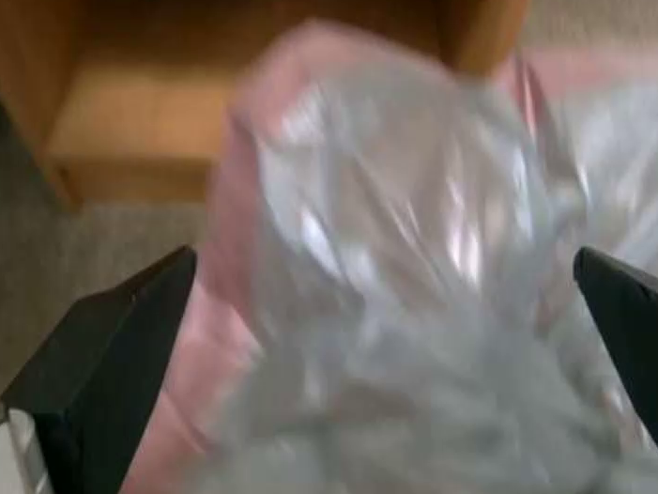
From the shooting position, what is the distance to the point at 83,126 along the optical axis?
0.42 metres

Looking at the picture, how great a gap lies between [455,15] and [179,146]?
0.875 feet

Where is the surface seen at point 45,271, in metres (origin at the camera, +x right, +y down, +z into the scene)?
(-0.265, 0.018, 0.434)

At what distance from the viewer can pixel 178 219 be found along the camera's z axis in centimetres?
46.0

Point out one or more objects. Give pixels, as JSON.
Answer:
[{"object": "bag", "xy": [397, 222]}]

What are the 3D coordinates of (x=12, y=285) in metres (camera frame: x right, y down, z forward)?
(-0.291, 0.026, 0.429)

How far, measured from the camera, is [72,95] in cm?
43.8

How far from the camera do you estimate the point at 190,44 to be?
47.4 cm

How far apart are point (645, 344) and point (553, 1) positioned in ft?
2.15

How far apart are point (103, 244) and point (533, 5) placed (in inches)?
23.36

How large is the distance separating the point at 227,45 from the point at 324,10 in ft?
0.36

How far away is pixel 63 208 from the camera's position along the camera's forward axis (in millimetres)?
460

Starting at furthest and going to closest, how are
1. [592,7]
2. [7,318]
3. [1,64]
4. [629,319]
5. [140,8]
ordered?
[592,7], [140,8], [7,318], [1,64], [629,319]

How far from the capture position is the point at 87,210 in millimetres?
460

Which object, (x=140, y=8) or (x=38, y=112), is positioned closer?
(x=38, y=112)

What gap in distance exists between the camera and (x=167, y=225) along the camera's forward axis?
0.46 metres

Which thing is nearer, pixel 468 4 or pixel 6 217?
pixel 468 4

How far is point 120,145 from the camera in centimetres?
41.9
